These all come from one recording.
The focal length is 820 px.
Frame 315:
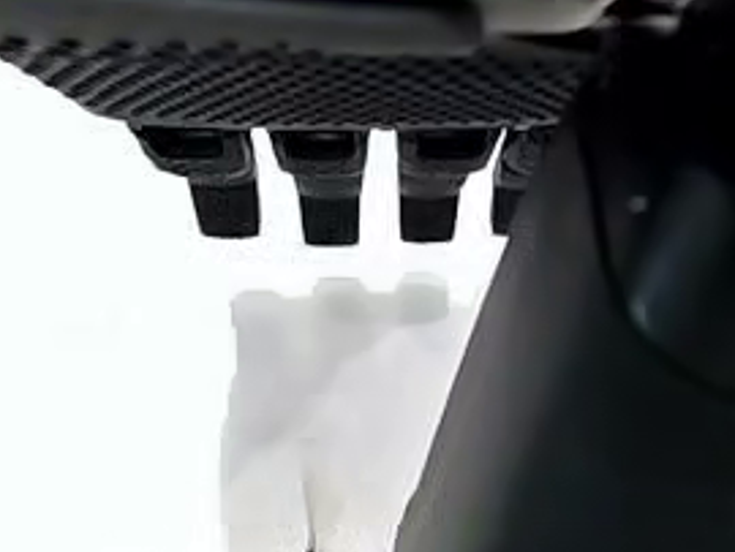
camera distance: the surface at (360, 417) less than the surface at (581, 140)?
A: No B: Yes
A
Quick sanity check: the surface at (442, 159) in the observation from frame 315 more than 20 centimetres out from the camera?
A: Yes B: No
B
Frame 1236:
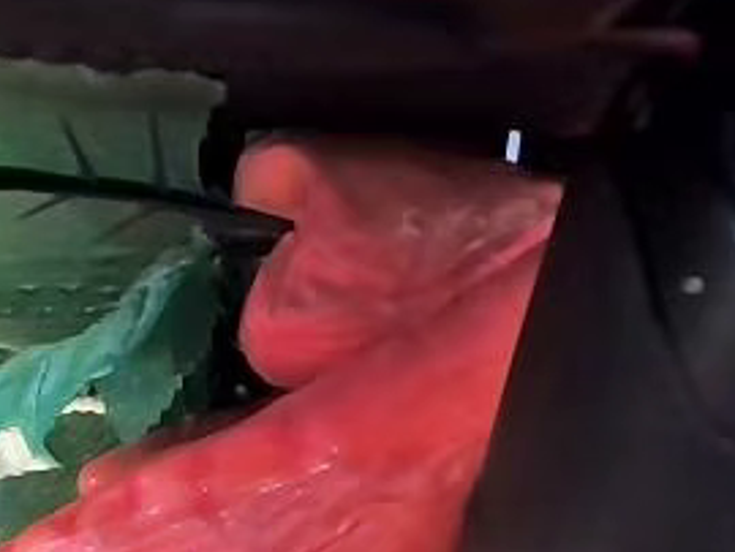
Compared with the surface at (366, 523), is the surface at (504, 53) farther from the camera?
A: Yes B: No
B
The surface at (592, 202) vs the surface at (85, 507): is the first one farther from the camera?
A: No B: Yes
A
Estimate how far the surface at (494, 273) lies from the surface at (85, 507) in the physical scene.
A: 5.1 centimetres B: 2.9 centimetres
A
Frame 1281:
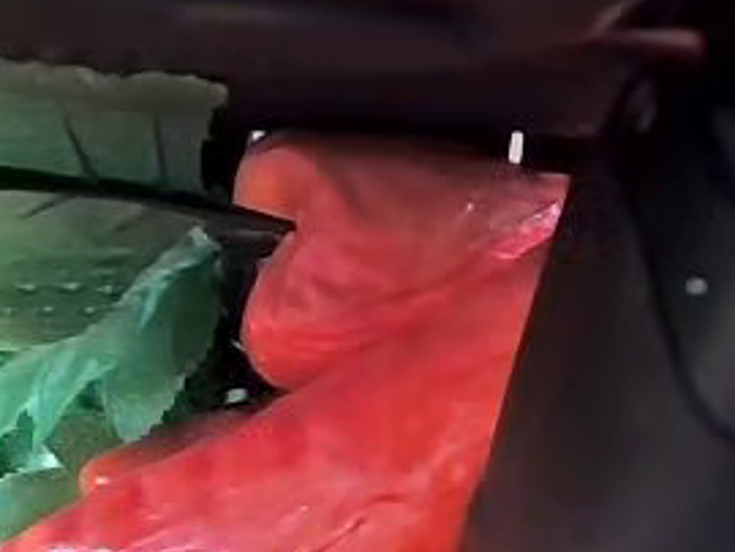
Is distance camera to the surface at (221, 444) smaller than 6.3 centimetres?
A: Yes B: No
B
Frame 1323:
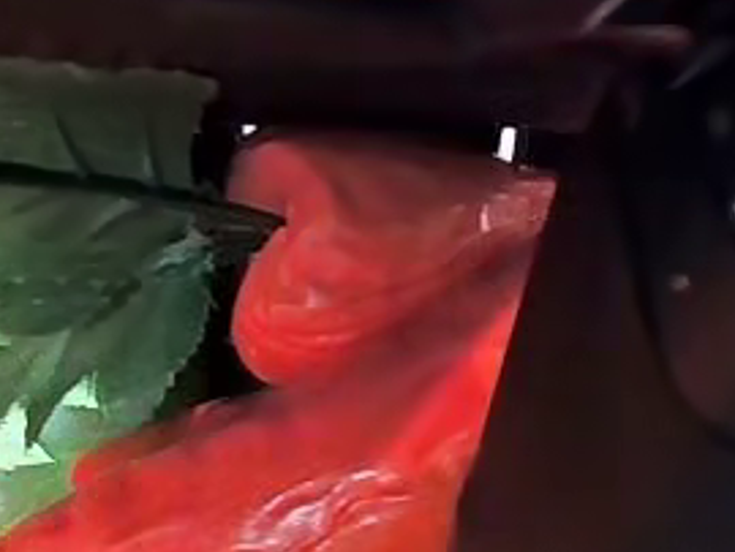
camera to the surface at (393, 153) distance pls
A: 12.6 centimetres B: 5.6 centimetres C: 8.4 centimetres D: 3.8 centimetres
C
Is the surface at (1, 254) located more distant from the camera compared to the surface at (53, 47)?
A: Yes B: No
A
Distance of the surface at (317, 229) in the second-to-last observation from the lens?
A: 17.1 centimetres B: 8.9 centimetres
B
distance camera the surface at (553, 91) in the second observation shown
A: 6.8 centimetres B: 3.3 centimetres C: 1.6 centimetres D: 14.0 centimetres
A
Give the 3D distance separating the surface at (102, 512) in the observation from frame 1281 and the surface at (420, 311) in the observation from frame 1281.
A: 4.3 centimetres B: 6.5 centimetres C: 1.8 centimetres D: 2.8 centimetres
A
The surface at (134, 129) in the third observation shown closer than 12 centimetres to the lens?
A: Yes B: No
A
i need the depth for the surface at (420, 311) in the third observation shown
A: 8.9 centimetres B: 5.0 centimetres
A
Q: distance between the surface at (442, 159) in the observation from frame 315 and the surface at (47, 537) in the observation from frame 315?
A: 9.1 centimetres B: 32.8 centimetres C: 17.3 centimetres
C
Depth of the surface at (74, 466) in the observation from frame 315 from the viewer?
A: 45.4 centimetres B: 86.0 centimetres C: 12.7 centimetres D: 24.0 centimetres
D
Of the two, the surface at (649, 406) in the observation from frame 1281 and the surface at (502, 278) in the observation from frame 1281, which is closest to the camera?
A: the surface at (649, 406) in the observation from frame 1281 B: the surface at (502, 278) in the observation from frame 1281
A
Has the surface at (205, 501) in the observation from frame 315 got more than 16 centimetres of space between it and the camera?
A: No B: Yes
B
